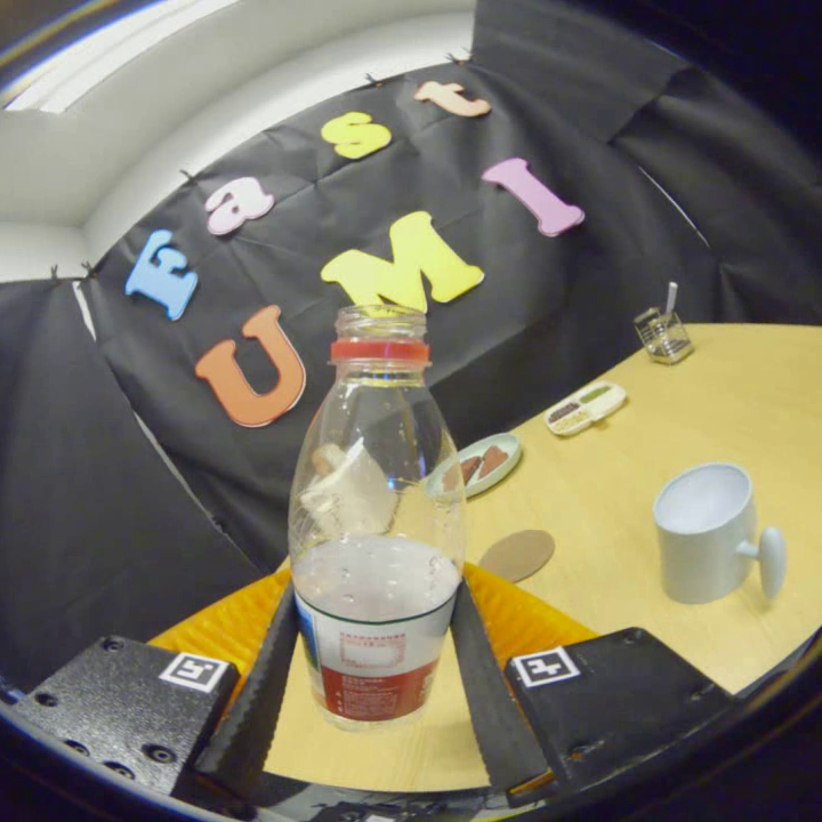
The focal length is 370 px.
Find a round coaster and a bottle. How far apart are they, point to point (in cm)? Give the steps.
Round coaster: pixel (520, 555), depth ≈ 41.2 cm
Bottle: pixel (377, 515), depth ≈ 9.8 cm
Difference across the image ≈ 24.0 cm
Depth difference = 41.2 - 9.8 = 31.4 cm
Straight-line distance = √(difference across the image² + depth difference²) = √(24.0² + 31.4²) = 39.5 cm
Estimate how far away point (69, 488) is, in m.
0.76
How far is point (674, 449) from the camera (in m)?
0.39
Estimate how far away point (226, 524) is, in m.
1.10
